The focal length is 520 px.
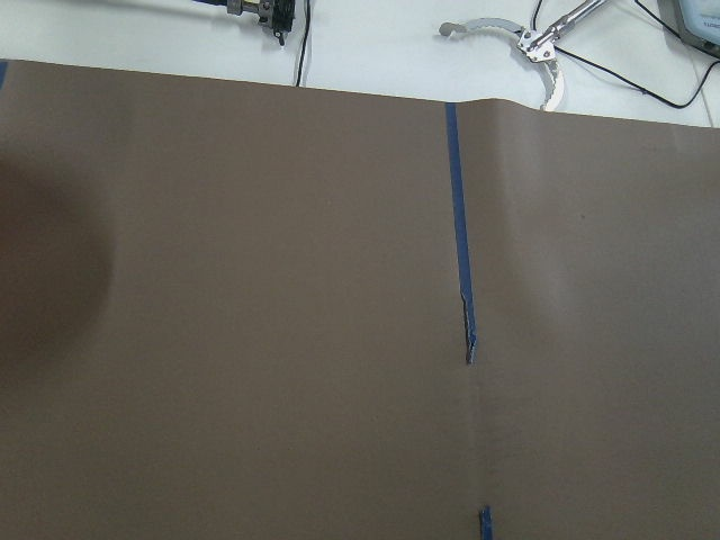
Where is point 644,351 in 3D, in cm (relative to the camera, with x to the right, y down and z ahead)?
(24.3, 6.7, 44.8)

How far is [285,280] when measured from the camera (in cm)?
41.8

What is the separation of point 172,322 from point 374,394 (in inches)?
6.34

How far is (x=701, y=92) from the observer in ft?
2.334

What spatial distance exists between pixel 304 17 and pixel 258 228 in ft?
1.158

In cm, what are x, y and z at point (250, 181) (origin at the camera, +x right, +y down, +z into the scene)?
(-9.3, -7.7, 44.3)

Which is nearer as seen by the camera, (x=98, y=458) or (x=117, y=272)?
(x=98, y=458)

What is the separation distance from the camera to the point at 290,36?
0.630 meters

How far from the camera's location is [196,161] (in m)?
0.441

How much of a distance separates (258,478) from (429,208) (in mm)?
259

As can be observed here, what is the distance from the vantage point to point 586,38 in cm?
71.1

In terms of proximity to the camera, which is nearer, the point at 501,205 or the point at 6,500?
the point at 6,500

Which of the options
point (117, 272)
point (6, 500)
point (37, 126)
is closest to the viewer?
point (6, 500)

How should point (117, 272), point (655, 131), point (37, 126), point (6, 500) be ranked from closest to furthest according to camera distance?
point (6, 500) → point (117, 272) → point (37, 126) → point (655, 131)

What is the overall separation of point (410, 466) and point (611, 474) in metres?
0.161

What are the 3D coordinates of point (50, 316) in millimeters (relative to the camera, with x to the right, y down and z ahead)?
(-226, 32, 380)

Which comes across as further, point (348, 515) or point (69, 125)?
point (69, 125)

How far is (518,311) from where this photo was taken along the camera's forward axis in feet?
1.449

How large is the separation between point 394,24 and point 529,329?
44.1cm

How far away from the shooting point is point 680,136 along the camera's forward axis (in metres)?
0.539

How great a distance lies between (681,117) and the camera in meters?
0.691

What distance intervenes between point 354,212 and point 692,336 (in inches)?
12.47

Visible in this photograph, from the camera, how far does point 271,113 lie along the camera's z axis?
0.470 m
